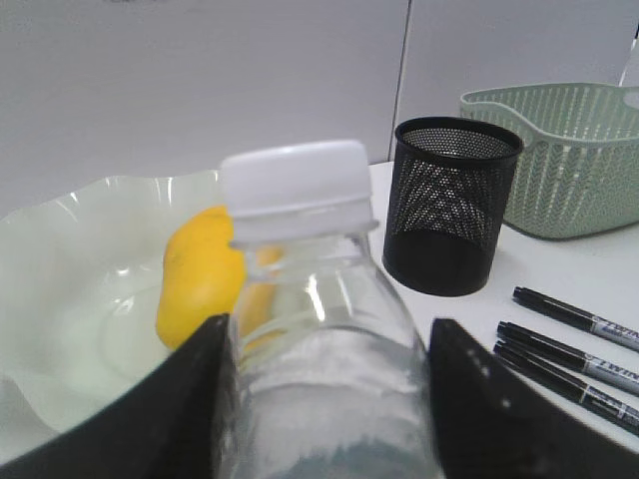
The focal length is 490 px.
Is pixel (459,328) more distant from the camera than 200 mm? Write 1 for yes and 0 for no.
0
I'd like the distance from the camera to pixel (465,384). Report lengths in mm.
91 mm
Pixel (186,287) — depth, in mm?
255 mm
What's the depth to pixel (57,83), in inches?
14.0 in
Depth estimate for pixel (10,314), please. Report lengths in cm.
25.6 cm
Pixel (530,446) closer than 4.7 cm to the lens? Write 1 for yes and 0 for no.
0
